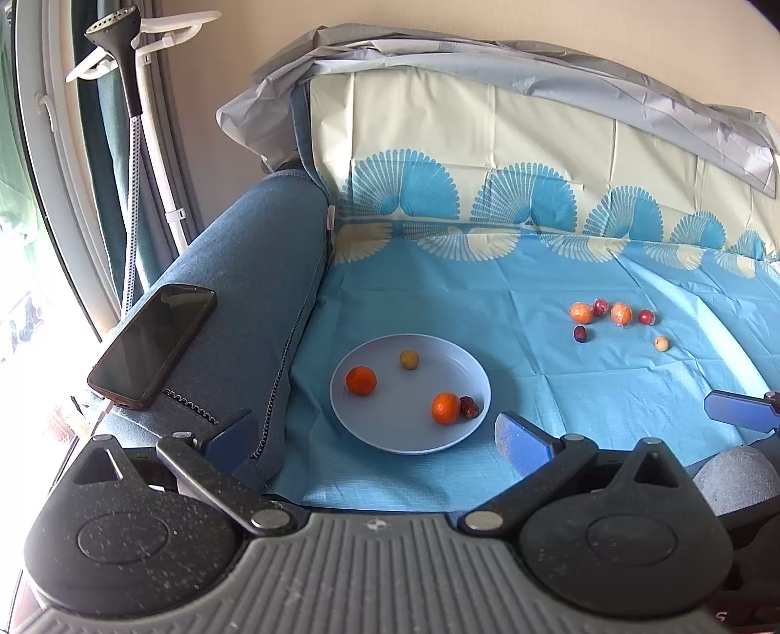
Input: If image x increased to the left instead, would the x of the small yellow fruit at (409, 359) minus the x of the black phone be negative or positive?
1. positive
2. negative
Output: 2
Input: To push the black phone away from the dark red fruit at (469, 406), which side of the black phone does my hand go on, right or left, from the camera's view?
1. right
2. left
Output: 1
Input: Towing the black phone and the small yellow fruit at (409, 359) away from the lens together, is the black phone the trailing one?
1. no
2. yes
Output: 2
